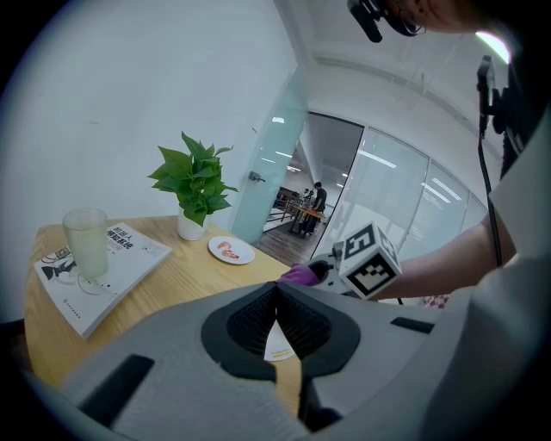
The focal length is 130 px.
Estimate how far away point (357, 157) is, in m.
1.516
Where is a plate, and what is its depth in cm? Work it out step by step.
Position in the image: (230, 250)
Opposite edges: (208, 242), (253, 257)
Span in the image = sqrt((253 - 208)**2 + (257 - 242)**2) = 47 px
Physical span ~ 15.2 cm
Distance = focal length * physical span / span in the image = 130 * 15.2 / 47 = 42.0 cm
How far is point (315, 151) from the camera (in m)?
2.565
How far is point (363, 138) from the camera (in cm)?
145.0
